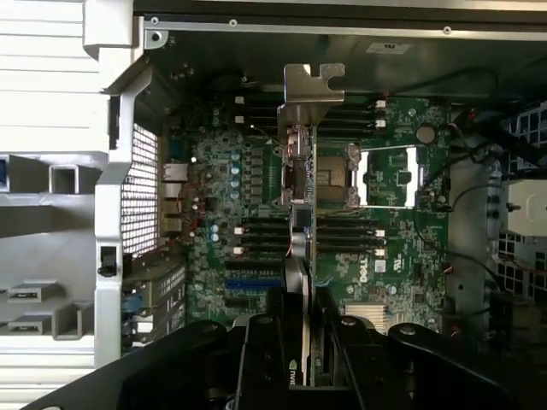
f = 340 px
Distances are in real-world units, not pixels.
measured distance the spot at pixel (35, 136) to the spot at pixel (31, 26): 4.9 in
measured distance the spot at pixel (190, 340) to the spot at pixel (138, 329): 7.3 in
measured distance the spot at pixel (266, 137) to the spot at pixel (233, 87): 2.4 in
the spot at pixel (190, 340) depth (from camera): 3.8 in
